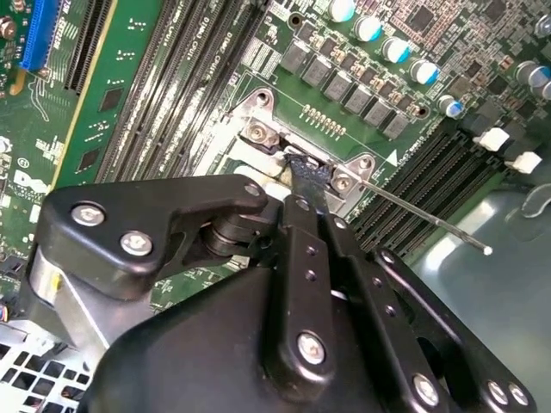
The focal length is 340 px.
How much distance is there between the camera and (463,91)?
0.462ft

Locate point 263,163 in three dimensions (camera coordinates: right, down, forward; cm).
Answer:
(-0.5, -1.8, 15.3)

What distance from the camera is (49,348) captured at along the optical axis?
0.841ft

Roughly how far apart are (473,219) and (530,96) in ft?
0.202

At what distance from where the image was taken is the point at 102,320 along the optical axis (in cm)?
6.4

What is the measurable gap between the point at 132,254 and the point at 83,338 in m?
0.019

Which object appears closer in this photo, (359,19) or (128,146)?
(359,19)

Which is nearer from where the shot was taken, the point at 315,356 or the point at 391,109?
the point at 315,356

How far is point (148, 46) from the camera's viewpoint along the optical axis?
13.2 centimetres

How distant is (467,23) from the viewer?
12.9 centimetres

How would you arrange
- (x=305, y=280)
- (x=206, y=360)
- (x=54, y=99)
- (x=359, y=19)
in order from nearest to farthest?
(x=206, y=360) → (x=305, y=280) → (x=359, y=19) → (x=54, y=99)

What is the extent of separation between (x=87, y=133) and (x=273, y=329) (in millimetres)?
109

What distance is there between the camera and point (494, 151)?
0.137 meters

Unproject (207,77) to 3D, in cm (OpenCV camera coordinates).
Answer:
(-2.7, -5.2, 13.9)

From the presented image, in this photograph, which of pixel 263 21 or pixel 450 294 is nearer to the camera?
pixel 263 21

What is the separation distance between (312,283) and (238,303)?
1.8 cm

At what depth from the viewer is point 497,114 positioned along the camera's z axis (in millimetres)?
139

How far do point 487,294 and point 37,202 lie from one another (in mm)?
222

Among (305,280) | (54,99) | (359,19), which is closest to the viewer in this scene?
(305,280)

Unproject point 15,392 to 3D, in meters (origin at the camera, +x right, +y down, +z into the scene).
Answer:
(-0.176, 0.128, 0.229)

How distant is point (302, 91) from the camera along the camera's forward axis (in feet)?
0.470

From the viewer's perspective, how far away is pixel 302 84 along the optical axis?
0.142 m
